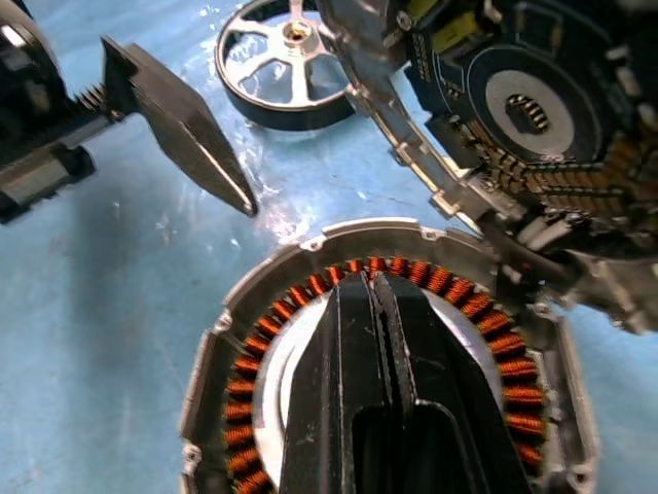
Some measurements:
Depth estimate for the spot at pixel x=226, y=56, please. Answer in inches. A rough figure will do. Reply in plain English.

Along the camera's viewing axis, the spot at pixel x=226, y=56 is 8 in out.

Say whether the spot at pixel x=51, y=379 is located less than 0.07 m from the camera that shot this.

nope

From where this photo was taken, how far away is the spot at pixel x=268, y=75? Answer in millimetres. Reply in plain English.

From where the picture was taken, the spot at pixel x=268, y=75 is about 236 mm away.

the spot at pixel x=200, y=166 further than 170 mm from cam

nope

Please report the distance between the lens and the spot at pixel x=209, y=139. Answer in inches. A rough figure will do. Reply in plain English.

The distance between the lens and the spot at pixel x=209, y=139 is 5 in.

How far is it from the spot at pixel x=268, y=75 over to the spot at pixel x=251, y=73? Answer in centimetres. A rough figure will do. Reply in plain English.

The segment joining the spot at pixel x=268, y=75 and the spot at pixel x=251, y=73 has a length of 4 cm.

